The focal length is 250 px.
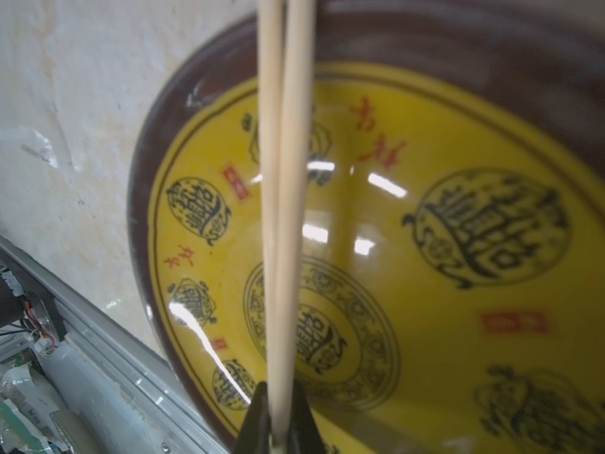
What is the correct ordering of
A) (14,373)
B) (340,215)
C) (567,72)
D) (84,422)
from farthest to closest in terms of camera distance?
(14,373) > (84,422) > (340,215) > (567,72)

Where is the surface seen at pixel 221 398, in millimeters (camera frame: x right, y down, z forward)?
(-36, 72, 107)

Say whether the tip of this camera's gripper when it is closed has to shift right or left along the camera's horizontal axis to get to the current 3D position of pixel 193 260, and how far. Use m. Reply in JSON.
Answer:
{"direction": "left", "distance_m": 0.032}

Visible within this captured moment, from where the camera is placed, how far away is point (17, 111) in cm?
14.8

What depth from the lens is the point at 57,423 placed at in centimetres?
44.6

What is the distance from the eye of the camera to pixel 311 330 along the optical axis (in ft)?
0.265

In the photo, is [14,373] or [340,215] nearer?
[340,215]

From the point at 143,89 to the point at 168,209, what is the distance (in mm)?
41

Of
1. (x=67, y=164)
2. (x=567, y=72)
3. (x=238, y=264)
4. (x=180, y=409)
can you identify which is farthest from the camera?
(x=180, y=409)

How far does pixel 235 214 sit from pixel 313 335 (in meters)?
0.044

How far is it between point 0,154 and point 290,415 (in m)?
0.300

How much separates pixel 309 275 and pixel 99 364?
0.294 metres

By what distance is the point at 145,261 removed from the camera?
0.096 meters

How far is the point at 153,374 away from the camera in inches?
6.88

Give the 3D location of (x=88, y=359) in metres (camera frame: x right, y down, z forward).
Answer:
(-0.232, 0.134, 0.248)

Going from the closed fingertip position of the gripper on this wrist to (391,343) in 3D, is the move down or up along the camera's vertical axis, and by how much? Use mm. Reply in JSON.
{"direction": "up", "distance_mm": 27}

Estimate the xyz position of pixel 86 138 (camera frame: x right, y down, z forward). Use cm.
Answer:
(-10.6, -4.0, 11.7)

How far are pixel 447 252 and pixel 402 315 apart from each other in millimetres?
19

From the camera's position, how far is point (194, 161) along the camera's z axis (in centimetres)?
7.4

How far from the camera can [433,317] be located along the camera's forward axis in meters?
0.061

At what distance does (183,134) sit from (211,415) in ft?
0.370

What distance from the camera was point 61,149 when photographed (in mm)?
135

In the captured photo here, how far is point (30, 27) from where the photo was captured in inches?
4.36

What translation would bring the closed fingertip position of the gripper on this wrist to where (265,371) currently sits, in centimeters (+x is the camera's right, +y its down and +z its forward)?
(-0.7, -0.2, 0.6)

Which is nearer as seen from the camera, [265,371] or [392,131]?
[392,131]

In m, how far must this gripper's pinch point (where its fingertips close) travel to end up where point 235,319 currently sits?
0.029

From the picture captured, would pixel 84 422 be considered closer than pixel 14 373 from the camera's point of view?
Yes
